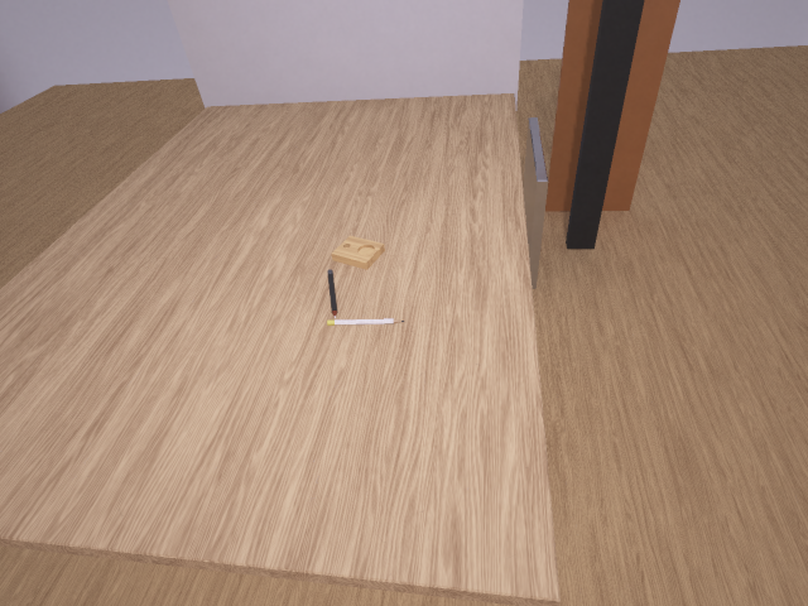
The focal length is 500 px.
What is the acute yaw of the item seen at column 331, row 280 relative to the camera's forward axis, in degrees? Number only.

6

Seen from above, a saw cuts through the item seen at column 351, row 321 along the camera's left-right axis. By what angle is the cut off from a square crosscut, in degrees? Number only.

82

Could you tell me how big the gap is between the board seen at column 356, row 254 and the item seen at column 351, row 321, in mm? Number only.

142

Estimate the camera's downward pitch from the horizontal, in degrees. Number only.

41

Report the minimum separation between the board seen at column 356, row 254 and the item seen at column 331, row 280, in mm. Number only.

33

